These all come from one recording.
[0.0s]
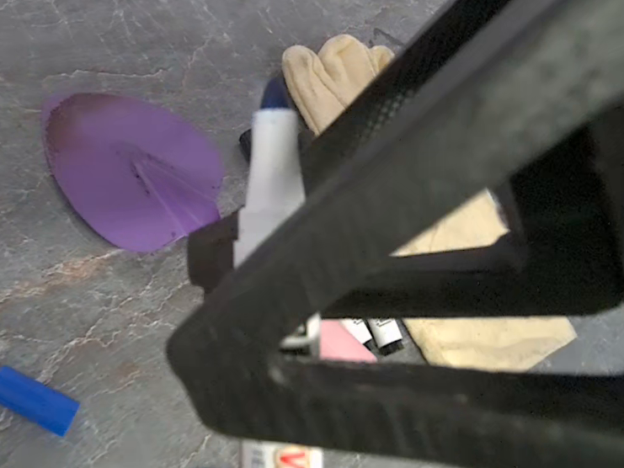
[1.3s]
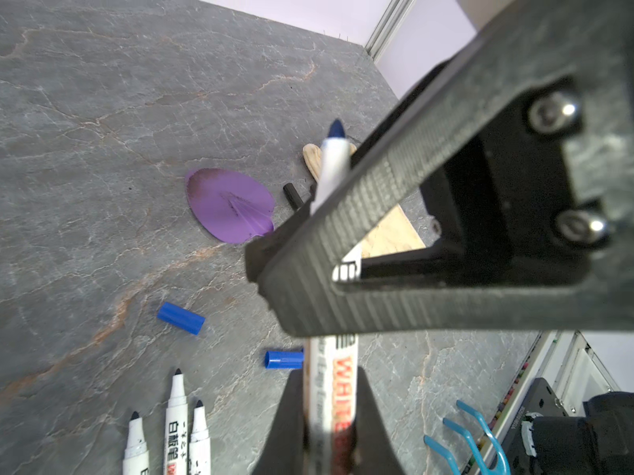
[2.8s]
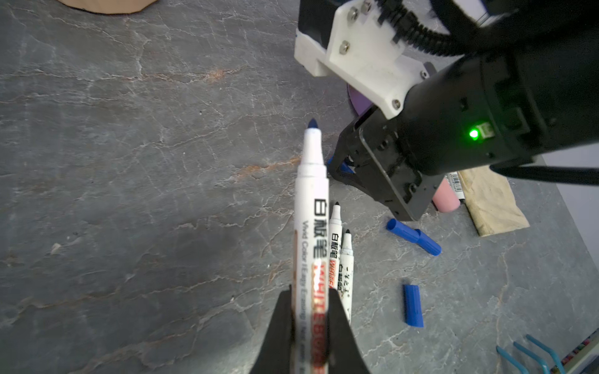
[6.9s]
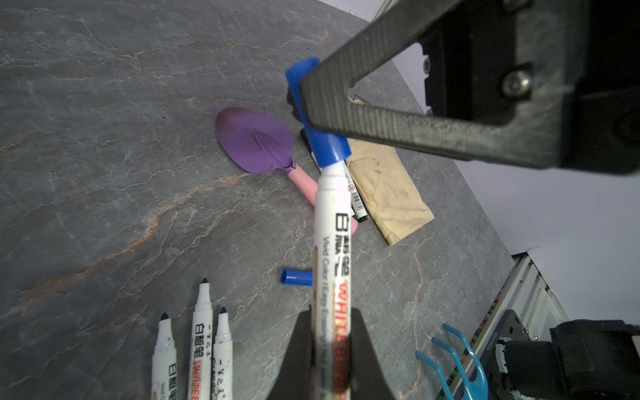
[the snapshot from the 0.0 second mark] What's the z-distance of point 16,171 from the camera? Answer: Roughly 10.3 inches.
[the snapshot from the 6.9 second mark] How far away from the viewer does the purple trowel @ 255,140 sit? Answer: The camera is 9.7 inches from the purple trowel @ 255,140.
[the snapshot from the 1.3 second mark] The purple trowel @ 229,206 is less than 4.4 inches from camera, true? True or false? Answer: False
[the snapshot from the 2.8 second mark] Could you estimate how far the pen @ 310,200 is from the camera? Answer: Roughly 2.9 inches.
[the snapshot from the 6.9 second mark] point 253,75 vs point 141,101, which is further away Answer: Point 253,75 is deeper.
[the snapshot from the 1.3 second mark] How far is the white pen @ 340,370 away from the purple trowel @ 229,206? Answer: Roughly 9.0 inches.
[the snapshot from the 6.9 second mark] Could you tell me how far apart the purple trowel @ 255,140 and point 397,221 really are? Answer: Looks like 8.6 inches.
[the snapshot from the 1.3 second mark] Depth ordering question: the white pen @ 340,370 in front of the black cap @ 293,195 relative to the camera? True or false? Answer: True
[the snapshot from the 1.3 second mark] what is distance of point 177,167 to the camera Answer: About 11.2 inches.
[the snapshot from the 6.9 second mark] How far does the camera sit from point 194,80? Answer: Roughly 10.6 inches from the viewpoint.
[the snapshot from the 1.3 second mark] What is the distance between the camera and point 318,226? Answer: The camera is 2.1 inches from point 318,226.
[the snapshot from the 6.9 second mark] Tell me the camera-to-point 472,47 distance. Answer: 2.9 inches from the camera.
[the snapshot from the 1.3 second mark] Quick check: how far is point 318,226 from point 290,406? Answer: That's roughly 1.8 inches.
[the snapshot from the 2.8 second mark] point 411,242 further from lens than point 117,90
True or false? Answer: True
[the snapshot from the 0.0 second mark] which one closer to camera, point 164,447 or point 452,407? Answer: Point 452,407, I think.
